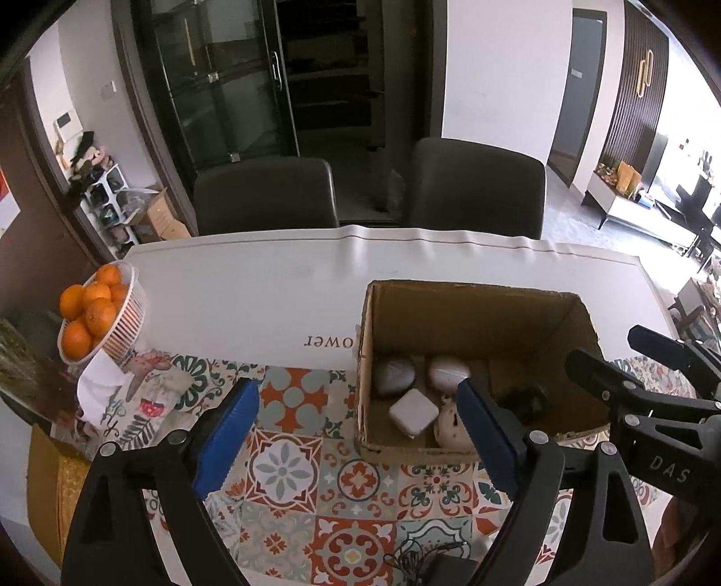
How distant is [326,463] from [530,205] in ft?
2.411

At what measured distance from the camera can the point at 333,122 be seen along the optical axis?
263.4 cm

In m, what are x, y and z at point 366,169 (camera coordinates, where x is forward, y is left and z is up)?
(2.139, -0.074, 1.158)

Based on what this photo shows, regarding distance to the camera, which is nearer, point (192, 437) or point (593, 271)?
point (192, 437)

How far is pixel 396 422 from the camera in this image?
28.5cm

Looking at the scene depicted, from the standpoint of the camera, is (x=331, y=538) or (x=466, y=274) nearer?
(x=331, y=538)

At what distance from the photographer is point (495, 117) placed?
93.7cm

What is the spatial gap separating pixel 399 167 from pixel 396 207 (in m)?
0.287

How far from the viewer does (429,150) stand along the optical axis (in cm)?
57.8

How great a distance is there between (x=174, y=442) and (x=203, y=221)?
0.682 m

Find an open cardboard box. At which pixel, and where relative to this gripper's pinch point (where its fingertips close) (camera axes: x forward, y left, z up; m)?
(473, 316), offset (0.143, -0.122, 0.025)

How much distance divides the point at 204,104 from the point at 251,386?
1623 millimetres

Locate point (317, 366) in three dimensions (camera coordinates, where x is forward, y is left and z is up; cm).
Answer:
(37.3, 5.5, -8.2)

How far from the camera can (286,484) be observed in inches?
10.93

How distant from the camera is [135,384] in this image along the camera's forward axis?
28.8 centimetres

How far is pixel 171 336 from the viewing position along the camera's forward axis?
411mm

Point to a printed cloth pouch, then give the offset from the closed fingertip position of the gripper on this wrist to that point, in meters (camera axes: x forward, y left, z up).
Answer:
(158, 383), offset (0.175, 0.279, -0.074)

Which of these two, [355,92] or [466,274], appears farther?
[355,92]

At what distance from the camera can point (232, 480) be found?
0.912 ft
